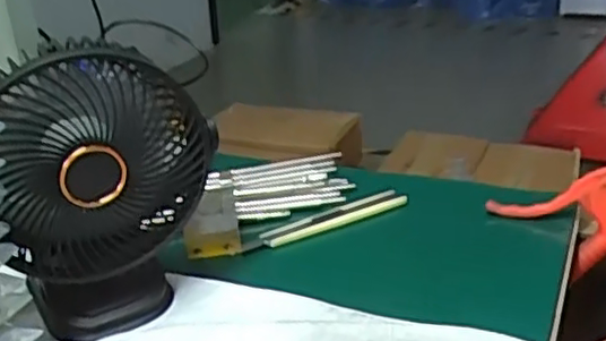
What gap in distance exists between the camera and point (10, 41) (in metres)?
0.600

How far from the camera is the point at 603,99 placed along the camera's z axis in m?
2.211

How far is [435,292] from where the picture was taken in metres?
0.647

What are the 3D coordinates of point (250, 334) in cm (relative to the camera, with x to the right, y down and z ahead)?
(-3.3, 10.3, 46.2)

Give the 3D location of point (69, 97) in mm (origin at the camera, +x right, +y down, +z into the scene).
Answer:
(-157, -49, 495)

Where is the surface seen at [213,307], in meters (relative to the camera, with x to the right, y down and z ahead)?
(-0.061, 0.093, 0.500)

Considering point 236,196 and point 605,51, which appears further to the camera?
point 605,51

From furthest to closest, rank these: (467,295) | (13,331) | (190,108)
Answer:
1. (467,295)
2. (190,108)
3. (13,331)

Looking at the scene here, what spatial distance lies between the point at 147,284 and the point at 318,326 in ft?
0.427

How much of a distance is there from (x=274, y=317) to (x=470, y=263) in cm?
21.8

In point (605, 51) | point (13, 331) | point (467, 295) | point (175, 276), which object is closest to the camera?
point (13, 331)

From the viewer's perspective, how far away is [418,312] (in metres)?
0.659

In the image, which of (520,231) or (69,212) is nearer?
(69,212)

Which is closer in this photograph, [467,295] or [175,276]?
[175,276]

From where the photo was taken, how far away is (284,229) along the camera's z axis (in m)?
0.598

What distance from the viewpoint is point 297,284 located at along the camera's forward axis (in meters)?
0.611

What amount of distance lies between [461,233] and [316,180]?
0.459ft

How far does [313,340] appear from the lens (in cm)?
45.4

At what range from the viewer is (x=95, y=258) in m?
0.479

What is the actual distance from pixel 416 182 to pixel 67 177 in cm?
31.1

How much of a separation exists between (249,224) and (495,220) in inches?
7.93

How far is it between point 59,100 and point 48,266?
0.363 feet

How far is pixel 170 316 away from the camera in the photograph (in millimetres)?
501
